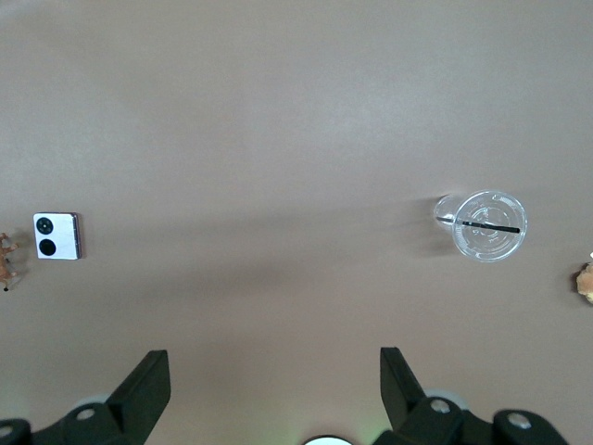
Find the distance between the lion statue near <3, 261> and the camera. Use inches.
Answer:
about 25.9 inches
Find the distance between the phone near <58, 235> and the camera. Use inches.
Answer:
about 25.7 inches
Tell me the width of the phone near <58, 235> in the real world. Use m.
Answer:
about 0.085 meters
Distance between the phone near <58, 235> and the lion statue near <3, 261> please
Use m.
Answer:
about 0.118 meters
